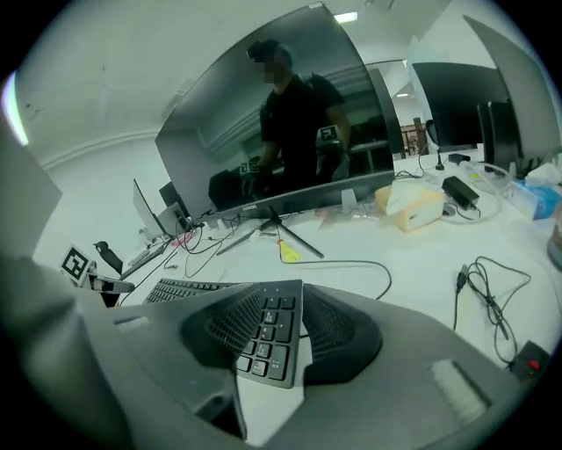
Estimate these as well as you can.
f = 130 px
(1) Check if the surface at (262, 232) is closer to camera than the surface at (399, 278). True or false?
Solution: False.
(2) Measure the surface at (262, 232) to the surface at (397, 251), straight line. Round it.
Solution: 33 cm.
(3) From where this photo was taken, how far away is the surface at (255, 204)? Round it.
Solution: 32 cm.
(4) between the surface at (397, 251) and the surface at (162, 262) which is further from camera
Solution: The surface at (162, 262).
